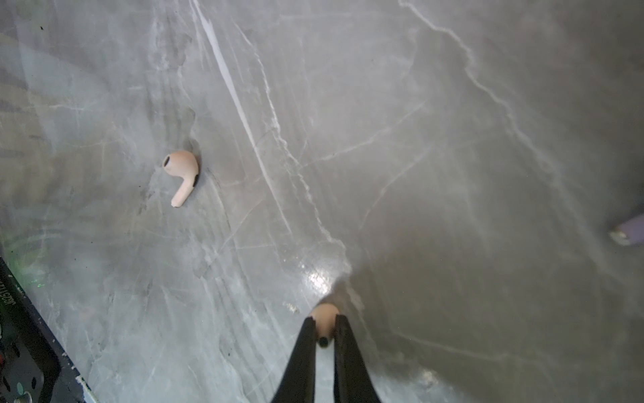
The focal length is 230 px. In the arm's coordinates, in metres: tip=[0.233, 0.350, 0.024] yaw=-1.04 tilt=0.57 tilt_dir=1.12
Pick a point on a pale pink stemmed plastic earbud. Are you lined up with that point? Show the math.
Pale pink stemmed plastic earbud: pixel (179, 163)
Spot straight below the gripper: (327, 321)
Error right in the picture ~ -0.082 m
Error up in the picture ~ 0.070 m
Picture right, in the arm's axes = (cos(yaw), sin(yaw)) = (cos(-1.04), sin(-1.04)) = (0.506, -0.862)
Picture up, in the arm's axes = (-sin(yaw), cos(yaw)) = (0.862, 0.506)
Move = error right * picture right + error up * picture up = -0.082 * (0.506, -0.862) + 0.070 * (0.862, 0.506) = (0.019, 0.106) m
New position = tip + move = (0.233, 0.350) + (0.019, 0.106) = (0.252, 0.456) m
Length of the move = sqrt(0.019**2 + 0.106**2) = 0.108 m
Lined up (within 0.02 m)? 0.108 >= 0.02, so no
